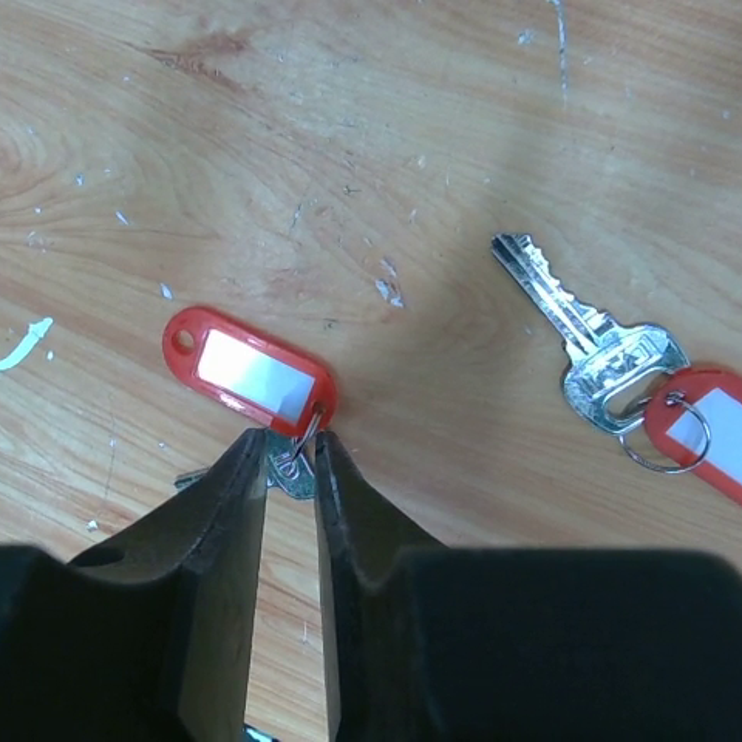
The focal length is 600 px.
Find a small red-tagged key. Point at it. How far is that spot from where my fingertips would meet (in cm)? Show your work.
Where the fingertips would meet: at (289, 446), depth ≈ 14.9 cm
Small red-tagged key: at (235, 364), depth ≈ 15.6 cm
Ahead = object depth - fingertip depth = 15.6 - 14.9 = 0.7 cm
Right of the fingertips ≈ -1.4 cm
Down from the fingertips ≈ -2.0 cm
Distance = √(ahead² + right² + down²) = √(0.7² + (-1.4)² + (-2.0)²) = 2.5 cm
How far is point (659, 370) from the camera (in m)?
0.13
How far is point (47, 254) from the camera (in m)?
0.16
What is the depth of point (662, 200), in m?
0.12
